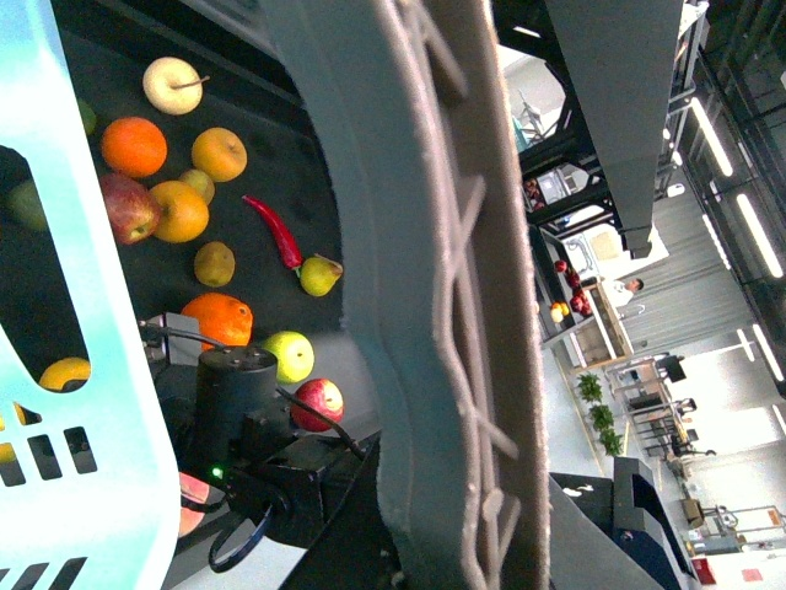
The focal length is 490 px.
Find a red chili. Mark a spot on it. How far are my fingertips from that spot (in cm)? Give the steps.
Where the fingertips would meet: at (435, 404), depth ≈ 10.2 cm
Red chili: at (276, 232), depth ≈ 86.5 cm
Forward = object depth - fingertip depth = 86.5 - 10.2 = 76.3 cm
Right of the fingertips ≈ -21.2 cm
Down from the fingertips ≈ -14.1 cm
Distance = sqrt(forward^2 + right^2 + down^2) = sqrt(76.3^2 + (-21.2)^2 + (-14.1)^2) = 80.4 cm
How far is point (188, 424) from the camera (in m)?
0.37
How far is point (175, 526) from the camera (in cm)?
21.5
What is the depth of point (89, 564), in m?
0.20
